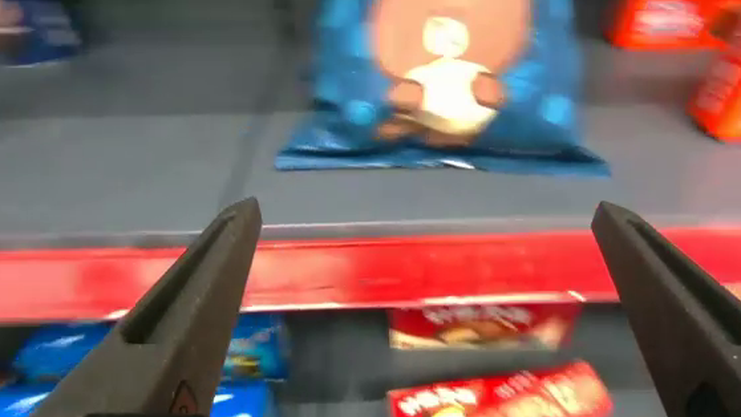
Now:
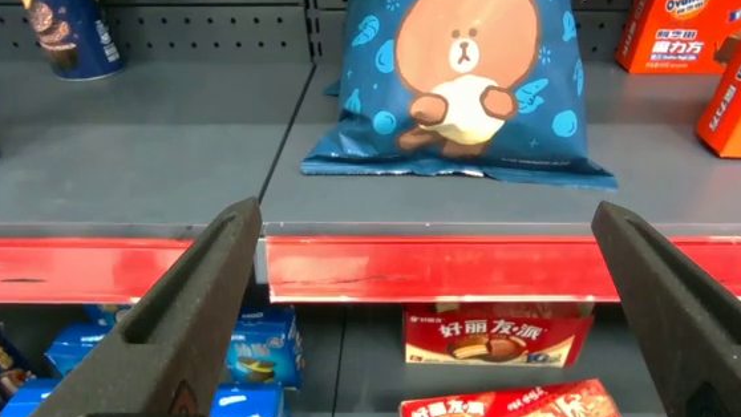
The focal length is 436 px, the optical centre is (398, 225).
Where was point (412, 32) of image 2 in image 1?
[388, 12]
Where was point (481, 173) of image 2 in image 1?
[468, 164]
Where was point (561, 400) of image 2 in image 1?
[550, 384]
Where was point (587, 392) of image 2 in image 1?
[576, 375]
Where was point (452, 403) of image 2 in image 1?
[440, 390]
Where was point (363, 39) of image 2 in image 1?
[335, 20]
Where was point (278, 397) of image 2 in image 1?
[265, 395]
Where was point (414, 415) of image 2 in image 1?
[403, 404]
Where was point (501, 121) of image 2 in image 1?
[490, 109]
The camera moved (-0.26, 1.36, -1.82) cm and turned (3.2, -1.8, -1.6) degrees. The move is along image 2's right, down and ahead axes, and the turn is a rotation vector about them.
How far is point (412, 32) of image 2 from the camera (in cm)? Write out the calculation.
In image 1: (388, 12)
Lens distortion: small
Corrected for the turn = (388, 12) rotated by (-3.2, 1.8, 1.6) degrees = (407, 41)
Shift in y = 41 - 32 = 9 px, too small to triangulate
Depth ~ 26.6 cm
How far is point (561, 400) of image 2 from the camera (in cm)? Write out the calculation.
In image 1: (550, 384)
Lens distortion: small
Corrected for the turn = (550, 384) rotated by (-3.2, 1.8, 1.6) degrees = (564, 419)
Shift in y = 419 - 400 = 19 px
Pixels from centre = 419 - 225 = 194 px
Depth = (focal length * move down - pixels from centre * move ahead) / shift = (436 * 1.36 - 194 * (-1.82)) / 19 = (592.96 - (-353.08)) / 19 = 946.04 / 19 = 49.8 cm
